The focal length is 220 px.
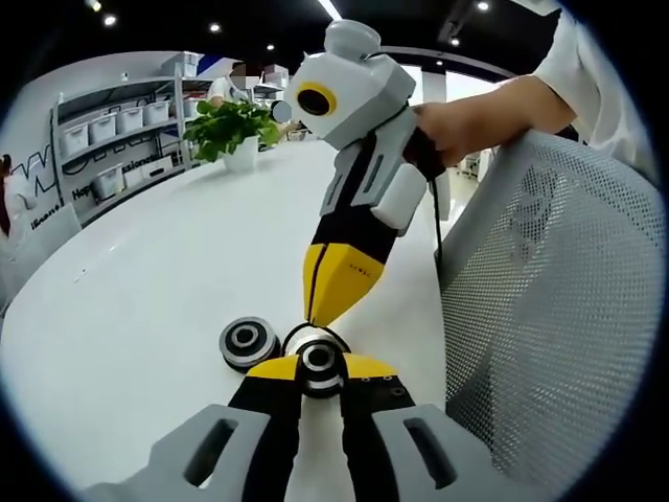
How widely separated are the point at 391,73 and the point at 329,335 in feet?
0.574

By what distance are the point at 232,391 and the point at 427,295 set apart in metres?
0.184

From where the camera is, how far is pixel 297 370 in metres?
0.093

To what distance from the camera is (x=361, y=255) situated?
0.350ft

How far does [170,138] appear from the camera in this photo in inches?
76.82

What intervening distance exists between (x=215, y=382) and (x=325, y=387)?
8.2cm

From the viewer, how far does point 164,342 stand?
0.148m

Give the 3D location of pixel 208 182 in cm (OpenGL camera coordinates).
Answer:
(-42.4, 25.2, -65.1)

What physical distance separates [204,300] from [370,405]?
0.640 ft

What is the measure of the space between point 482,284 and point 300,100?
0.704 ft

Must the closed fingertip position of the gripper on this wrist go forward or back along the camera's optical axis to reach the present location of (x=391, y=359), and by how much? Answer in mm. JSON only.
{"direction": "forward", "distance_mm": 27}

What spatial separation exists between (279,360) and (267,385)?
2.6cm

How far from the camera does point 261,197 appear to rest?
0.449 m

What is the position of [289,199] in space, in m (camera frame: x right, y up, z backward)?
(-0.084, 0.111, -0.424)

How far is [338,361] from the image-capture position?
0.125m

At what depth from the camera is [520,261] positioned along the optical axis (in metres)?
0.141

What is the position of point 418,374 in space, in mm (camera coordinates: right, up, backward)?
(61, -83, -129)

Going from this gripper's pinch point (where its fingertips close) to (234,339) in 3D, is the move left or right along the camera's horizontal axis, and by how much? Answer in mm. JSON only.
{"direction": "left", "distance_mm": 71}

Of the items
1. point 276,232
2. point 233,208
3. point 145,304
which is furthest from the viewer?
point 233,208

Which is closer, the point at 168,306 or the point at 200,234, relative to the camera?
the point at 168,306

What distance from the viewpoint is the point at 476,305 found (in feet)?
0.554

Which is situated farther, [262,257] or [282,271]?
[262,257]

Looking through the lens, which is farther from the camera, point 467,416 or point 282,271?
point 282,271

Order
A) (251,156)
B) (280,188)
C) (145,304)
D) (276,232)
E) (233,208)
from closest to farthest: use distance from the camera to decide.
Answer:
(145,304)
(276,232)
(233,208)
(280,188)
(251,156)

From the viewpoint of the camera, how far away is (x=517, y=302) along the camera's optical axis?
130 mm

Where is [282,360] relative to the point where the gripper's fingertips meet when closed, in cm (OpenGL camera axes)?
(-2.8, 0.6, 1.5)

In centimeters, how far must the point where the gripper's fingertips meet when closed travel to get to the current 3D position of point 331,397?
3.3
